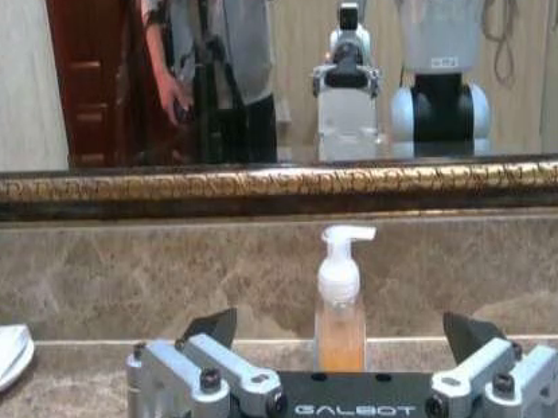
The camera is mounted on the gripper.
How far is the spot at [297, 19] located from the spot at [420, 118] in metres? 1.85
Which is the more distant of the spot at [319, 409] and the spot at [149, 96]? spot at [149, 96]
Need depth of the spot at [420, 118] from the camera. Use metres. 1.08
